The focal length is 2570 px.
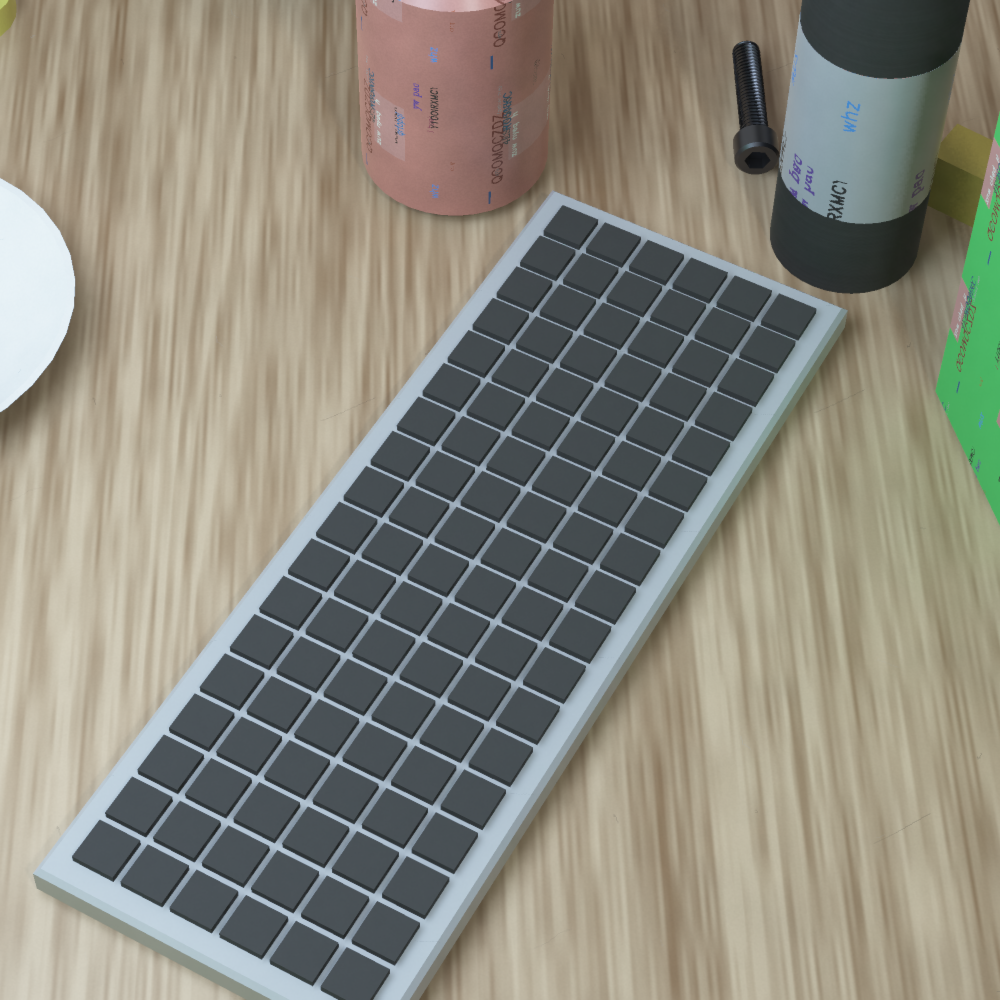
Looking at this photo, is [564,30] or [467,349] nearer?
[467,349]

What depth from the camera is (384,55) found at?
3.205 ft

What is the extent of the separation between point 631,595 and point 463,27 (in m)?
0.222

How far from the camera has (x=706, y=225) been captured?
3.404 feet

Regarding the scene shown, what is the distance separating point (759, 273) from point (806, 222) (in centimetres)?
3.5

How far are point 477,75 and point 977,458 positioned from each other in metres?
0.237

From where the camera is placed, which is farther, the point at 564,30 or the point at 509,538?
the point at 564,30

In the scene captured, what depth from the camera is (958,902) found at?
851 mm

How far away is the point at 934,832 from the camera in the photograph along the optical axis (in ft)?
2.845

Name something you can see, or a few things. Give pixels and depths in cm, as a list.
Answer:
- block (960, 174): 102.3 cm

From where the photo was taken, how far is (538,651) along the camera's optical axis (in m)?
0.893

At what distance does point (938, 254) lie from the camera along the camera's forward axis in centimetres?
103.0

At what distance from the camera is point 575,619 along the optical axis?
89.8 cm

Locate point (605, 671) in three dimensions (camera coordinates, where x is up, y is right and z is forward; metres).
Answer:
(-0.059, 0.036, 0.888)

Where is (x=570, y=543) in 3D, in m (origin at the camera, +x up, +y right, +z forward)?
(-0.016, 0.025, 0.918)

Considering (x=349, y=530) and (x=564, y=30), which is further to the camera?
(x=564, y=30)

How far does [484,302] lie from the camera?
39.04 inches

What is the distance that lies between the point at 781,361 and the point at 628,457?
0.076m
